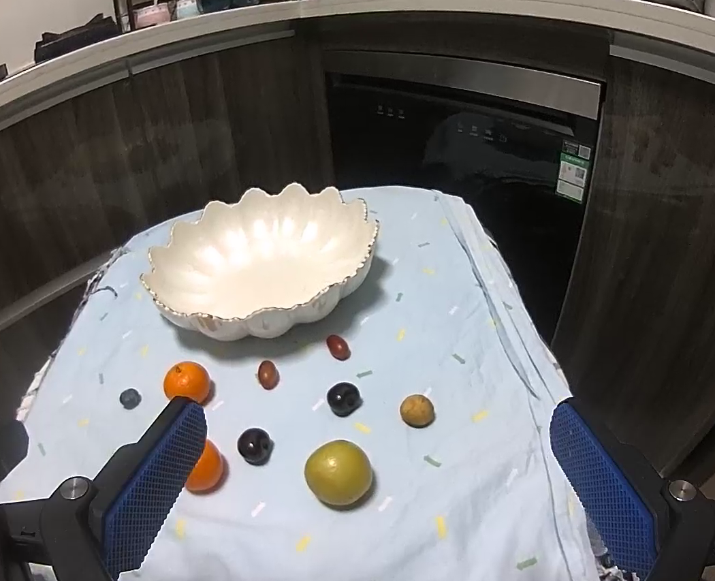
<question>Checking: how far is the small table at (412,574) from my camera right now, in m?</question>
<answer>roughly 0.230 m</answer>
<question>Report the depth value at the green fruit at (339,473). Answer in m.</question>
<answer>roughly 0.267 m</answer>
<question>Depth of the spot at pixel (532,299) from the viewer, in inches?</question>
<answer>roughly 27.0 in</answer>
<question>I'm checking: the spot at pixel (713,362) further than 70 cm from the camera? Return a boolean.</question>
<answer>false</answer>
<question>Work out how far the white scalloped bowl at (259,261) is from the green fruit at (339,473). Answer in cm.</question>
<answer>roughly 35.3 cm</answer>
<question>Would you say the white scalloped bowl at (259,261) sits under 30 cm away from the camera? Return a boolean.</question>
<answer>false</answer>
